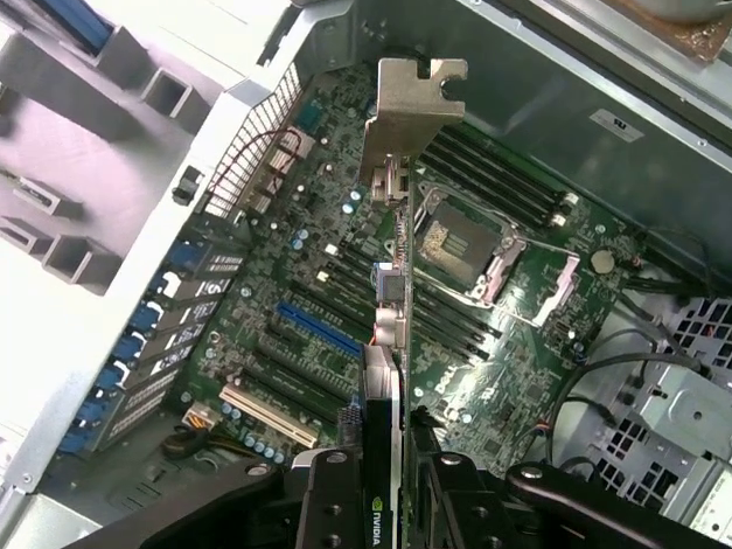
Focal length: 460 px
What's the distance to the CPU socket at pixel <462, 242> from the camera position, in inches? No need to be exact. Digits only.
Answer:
15
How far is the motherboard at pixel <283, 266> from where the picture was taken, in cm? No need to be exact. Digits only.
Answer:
38
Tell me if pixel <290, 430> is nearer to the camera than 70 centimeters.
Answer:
Yes
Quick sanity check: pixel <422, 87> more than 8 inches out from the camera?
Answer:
No
